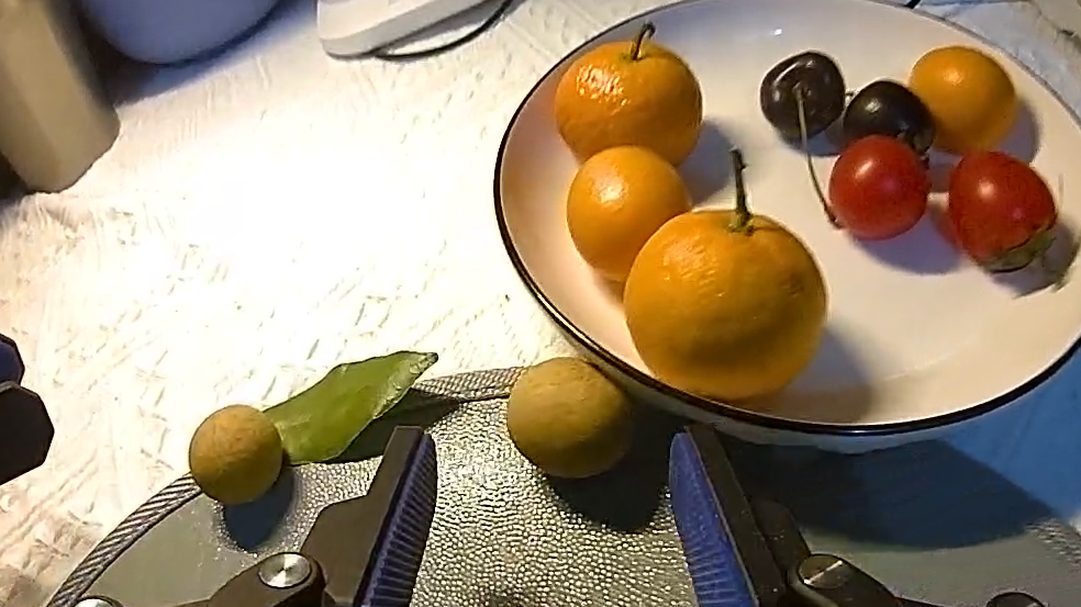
Planning a pinch grasp on the smaller tan fruit near (569, 417): how wide is it in cm? Tell me briefly.

I'd put it at 2.7 cm.

dist the green leaf near (319, 422) to the smaller tan fruit near (569, 417) in cm? Tell me briefly.

Straight line: 7.2 cm.

How far into the scene is the green leaf near (319, 422), counting from the camera in cm? Tell me briefly.

That's 16.5 cm.

What depth does the camera see the white plate near (929, 343) at in cm? Tell me briefly.

Roughly 14.9 cm.

